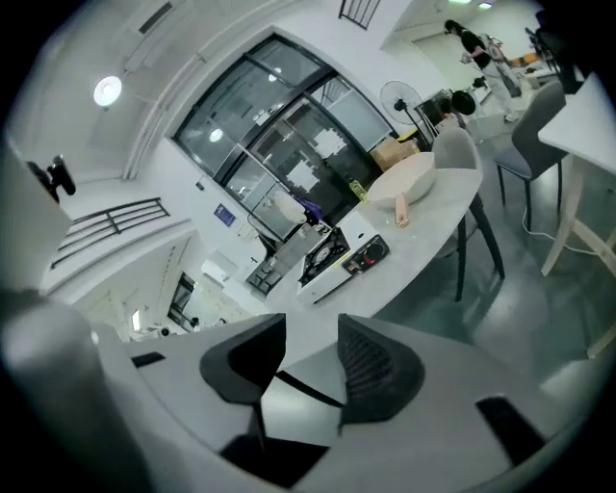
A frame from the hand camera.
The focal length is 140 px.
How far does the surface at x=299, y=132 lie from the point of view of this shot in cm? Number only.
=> 262.9
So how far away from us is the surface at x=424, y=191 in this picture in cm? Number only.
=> 38.6
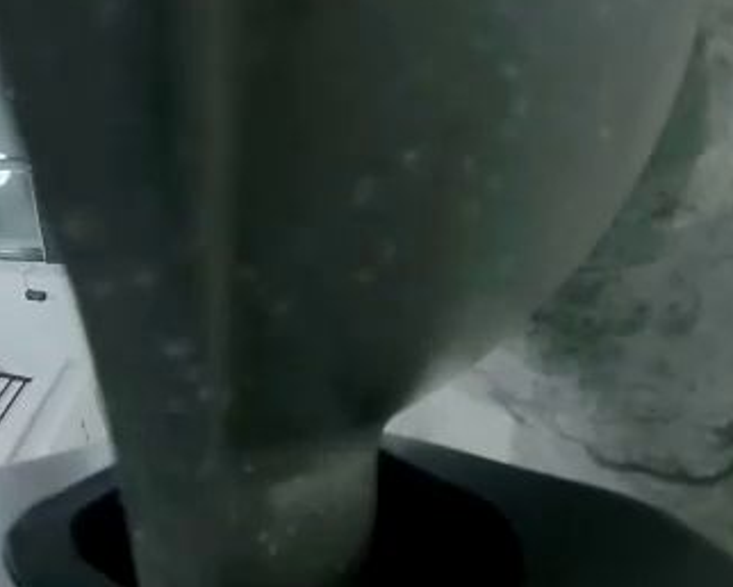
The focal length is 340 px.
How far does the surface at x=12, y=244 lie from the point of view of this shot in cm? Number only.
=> 199.2
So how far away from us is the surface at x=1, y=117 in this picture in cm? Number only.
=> 163.8
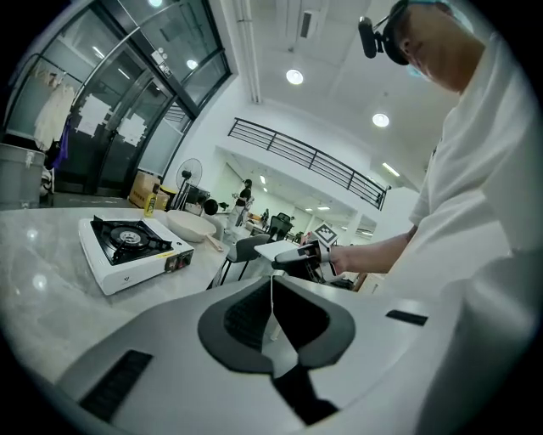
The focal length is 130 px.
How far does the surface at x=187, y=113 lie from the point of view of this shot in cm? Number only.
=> 239.5
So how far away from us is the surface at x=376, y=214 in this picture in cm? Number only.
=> 366.6
